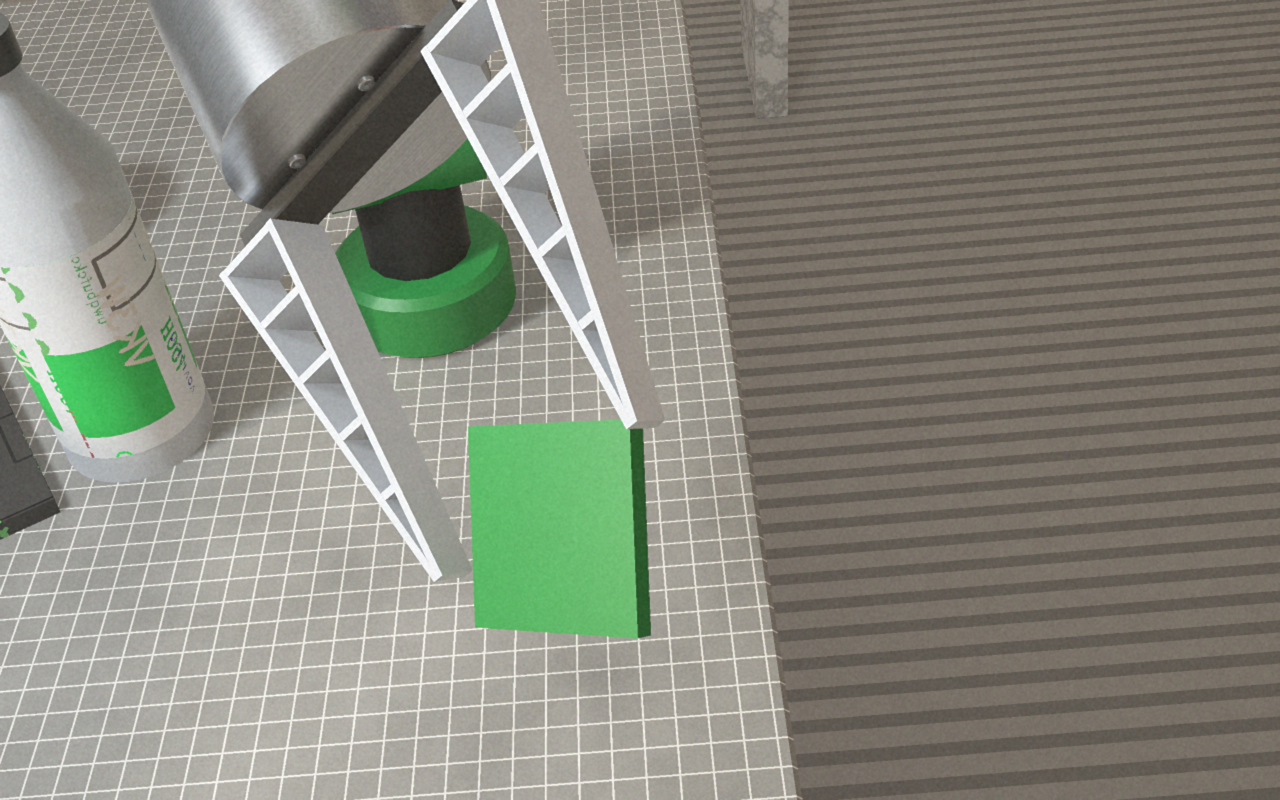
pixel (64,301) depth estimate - 53.1 centimetres
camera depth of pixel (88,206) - 51.7 centimetres
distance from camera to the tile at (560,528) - 35.3 centimetres
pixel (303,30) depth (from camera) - 36.3 centimetres
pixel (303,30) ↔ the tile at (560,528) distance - 14.6 centimetres
